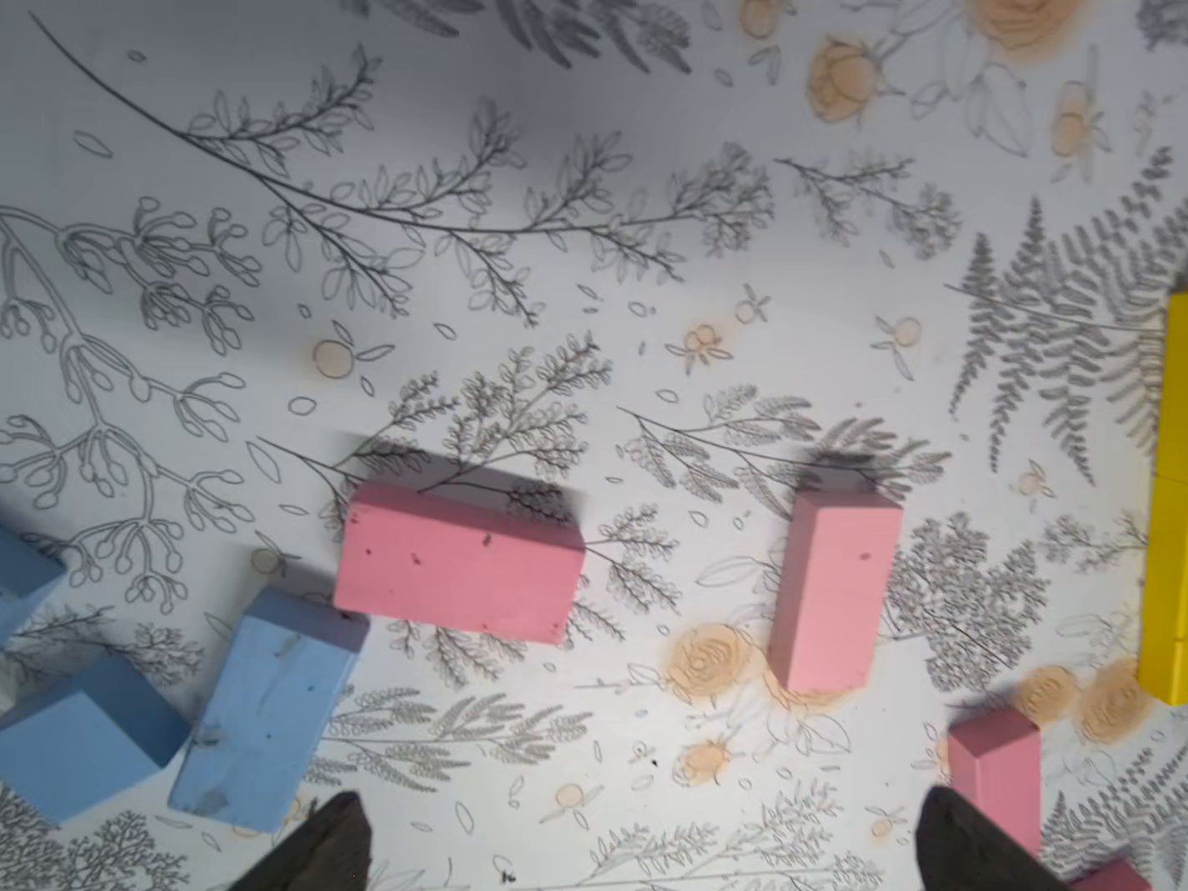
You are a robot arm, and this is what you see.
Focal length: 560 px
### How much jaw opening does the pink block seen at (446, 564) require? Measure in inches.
Approximately 1.2 inches.

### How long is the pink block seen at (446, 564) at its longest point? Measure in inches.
Probably 2.3 inches.

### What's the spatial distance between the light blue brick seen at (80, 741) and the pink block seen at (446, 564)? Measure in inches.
Around 3.9 inches, point to point.

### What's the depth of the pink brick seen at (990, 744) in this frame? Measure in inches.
The depth is 8.3 inches.

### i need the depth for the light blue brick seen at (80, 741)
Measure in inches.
It's 5.5 inches away.

